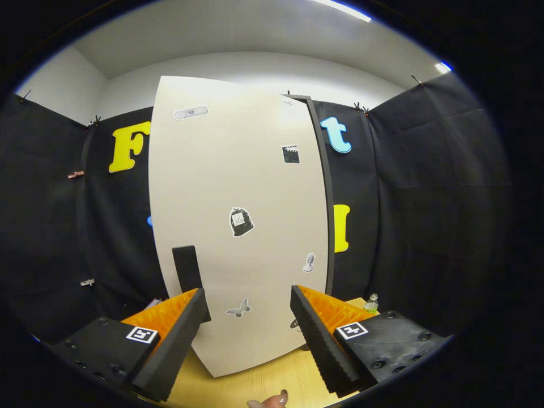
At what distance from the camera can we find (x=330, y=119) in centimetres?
95.2

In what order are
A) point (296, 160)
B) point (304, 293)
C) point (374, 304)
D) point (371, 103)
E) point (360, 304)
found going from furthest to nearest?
point (371, 103)
point (360, 304)
point (374, 304)
point (296, 160)
point (304, 293)

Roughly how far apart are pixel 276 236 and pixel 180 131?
0.259 metres

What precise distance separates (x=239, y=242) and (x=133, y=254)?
0.705 meters

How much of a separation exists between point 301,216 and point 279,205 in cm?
6.1

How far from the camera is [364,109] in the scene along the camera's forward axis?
1043 millimetres

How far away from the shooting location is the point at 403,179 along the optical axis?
0.862 m

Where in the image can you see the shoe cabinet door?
[236, 226]

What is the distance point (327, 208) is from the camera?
0.418 meters

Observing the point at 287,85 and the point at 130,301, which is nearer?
the point at 130,301

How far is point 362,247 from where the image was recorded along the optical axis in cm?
100.3

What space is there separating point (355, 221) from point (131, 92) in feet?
5.357

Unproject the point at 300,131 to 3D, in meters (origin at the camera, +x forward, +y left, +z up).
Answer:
(0.388, -0.069, 0.188)

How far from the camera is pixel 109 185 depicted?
2.047 feet

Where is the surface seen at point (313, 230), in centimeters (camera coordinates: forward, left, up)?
(38.5, -8.9, -6.4)

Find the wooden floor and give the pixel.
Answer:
(247, 382)

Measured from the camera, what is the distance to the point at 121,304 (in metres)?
0.601

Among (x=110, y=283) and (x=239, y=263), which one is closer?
(x=239, y=263)

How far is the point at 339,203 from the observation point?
959 millimetres

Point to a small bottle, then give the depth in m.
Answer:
(371,304), 0.556 m
